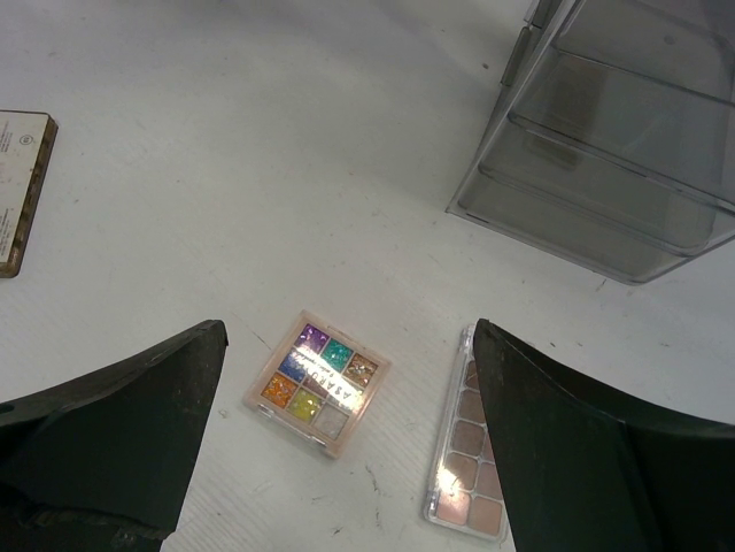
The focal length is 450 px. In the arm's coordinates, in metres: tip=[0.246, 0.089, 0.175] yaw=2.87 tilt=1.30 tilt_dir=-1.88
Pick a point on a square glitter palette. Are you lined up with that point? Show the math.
Square glitter palette: at (318, 383)
Going straight down, the gripper lands at: (325, 403)
Gap right in the image ≈ -0.005 m
Gap up in the image ≈ 0.013 m
Image right, in the arm's axes = (cos(yaw), sin(yaw)) = (cos(2.87), sin(2.87)) = (-0.963, 0.268)
Image up, in the arm's axes = (-sin(yaw), cos(yaw)) = (-0.268, -0.963)
Move = gap right × image right + gap up × image up = -0.005 × (-0.963, 0.268) + 0.013 × (-0.268, -0.963) = (0.001, -0.014) m
New position = tip + move = (0.246, 0.089) + (0.001, -0.014) = (0.247, 0.075) m
Length of the move = √(0.001² + (-0.014)²) = 0.014 m
Lined up (within 0.02 m)? 0.014 < 0.02, so yes
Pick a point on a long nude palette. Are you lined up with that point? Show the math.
Long nude palette: at (467, 454)
Going straight down, the gripper lands at: (325, 403)
Gap right in the image ≈ 0.093 m
Gap up in the image ≈ -0.029 m
Image right, in the arm's axes = (cos(yaw), sin(yaw)) = (cos(2.87), sin(2.87)) = (-0.963, 0.268)
Image up, in the arm's axes = (-sin(yaw), cos(yaw)) = (-0.268, -0.963)
Move = gap right × image right + gap up × image up = 0.093 × (-0.963, 0.268) + (-0.029) × (-0.268, -0.963) = (-0.082, 0.053) m
New position = tip + move = (0.246, 0.089) + (-0.082, 0.053) = (0.164, 0.142) m
Length of the move = √((-0.082)² + 0.053²) = 0.098 m
Lined up (within 0.02 m)? 0.098 ≥ 0.02, so no
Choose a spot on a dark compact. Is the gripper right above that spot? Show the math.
Dark compact: at (21, 190)
Going straight down, the gripper lands at: (325, 403)
Gap right in the image ≈ -0.218 m
Gap up in the image ≈ 0.135 m
Image right, in the arm's axes = (cos(yaw), sin(yaw)) = (cos(2.87), sin(2.87)) = (-0.963, 0.268)
Image up, in the arm's axes = (-sin(yaw), cos(yaw)) = (-0.268, -0.963)
Move = gap right × image right + gap up × image up = -0.218 × (-0.963, 0.268) + 0.135 × (-0.268, -0.963) = (0.174, -0.188) m
New position = tip + move = (0.246, 0.089) + (0.174, -0.188) = (0.420, -0.099) m
Length of the move = √(0.174² + (-0.188)²) = 0.256 m
Lined up (within 0.02 m)? 0.256 ≥ 0.02, so no
